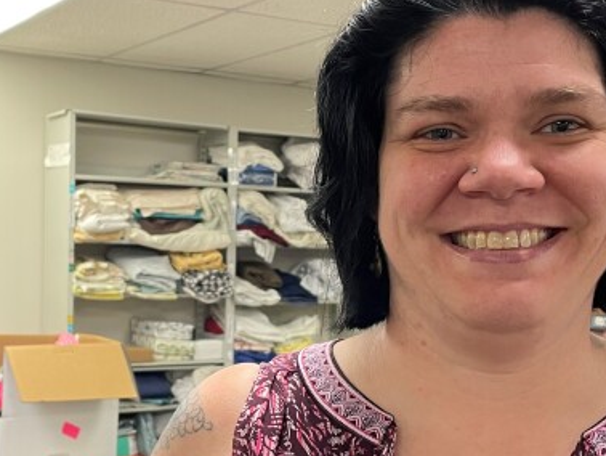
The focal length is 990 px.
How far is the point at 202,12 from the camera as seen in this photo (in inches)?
160

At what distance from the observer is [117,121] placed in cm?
497

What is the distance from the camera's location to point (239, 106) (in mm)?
5654

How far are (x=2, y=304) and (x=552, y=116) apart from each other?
438 cm

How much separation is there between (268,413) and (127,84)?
4.47m

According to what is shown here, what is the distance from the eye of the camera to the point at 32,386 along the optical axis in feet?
11.9

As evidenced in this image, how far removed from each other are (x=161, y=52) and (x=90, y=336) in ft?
4.73

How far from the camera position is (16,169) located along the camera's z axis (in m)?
4.91

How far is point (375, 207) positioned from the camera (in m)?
0.99

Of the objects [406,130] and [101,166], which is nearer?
[406,130]

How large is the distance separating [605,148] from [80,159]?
4426 millimetres

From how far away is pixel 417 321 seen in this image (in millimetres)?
927

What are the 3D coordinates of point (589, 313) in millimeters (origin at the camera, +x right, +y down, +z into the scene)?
(272, 83, 960)

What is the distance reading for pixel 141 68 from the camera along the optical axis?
17.3ft

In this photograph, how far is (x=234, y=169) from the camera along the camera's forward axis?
17.1 feet

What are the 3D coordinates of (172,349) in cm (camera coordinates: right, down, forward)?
(-67, 62, 499)

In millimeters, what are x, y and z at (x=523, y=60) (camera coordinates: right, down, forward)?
(186, -141, 868)

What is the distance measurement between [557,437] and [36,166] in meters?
4.39

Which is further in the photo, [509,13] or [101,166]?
[101,166]

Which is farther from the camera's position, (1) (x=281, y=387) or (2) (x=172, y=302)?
(2) (x=172, y=302)

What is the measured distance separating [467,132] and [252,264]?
478 cm
